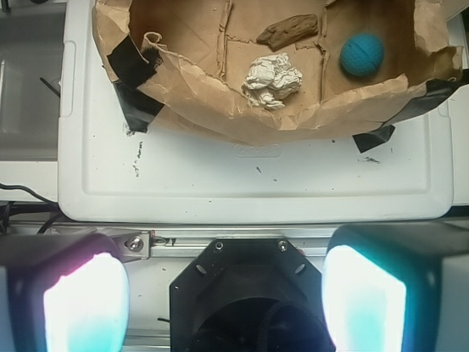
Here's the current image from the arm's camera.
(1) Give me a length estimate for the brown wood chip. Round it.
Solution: around 7 centimetres
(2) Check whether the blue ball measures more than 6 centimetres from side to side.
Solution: no
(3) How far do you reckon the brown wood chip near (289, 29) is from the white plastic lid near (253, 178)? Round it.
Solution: around 15 centimetres
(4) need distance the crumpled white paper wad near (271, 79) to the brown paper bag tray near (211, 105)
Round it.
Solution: around 10 centimetres
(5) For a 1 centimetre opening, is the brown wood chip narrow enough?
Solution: no
